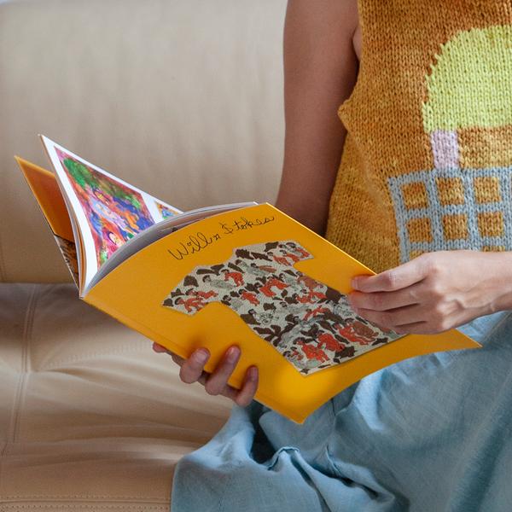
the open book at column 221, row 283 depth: 993 mm.
